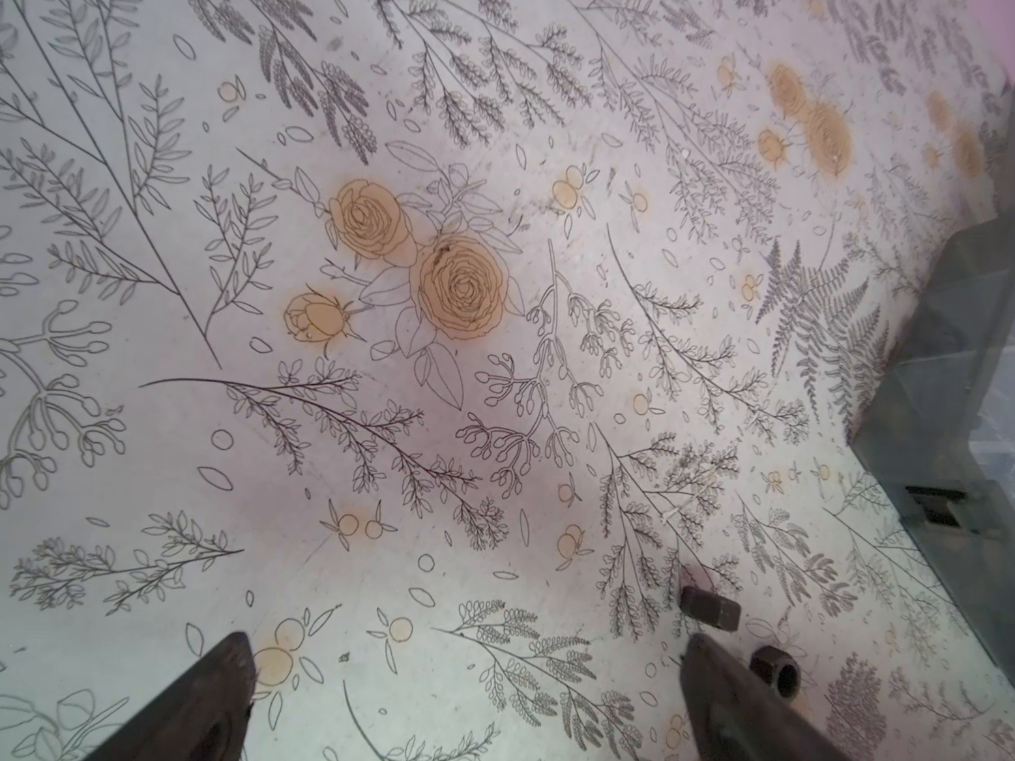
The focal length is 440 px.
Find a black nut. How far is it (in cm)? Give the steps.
Position in the image: (772, 666)
Edge pixels: (757, 651), (799, 688)
Apparent size = √((799 − 757)² + (688 − 651)²) = 56 px
Actual size ≈ 2.6 cm
Depth = focal length × actual size / apparent size = 440 × 2.6 / 56 = 20.4 cm
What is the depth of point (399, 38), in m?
0.169
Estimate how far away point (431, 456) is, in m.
0.165
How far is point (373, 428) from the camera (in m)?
0.157
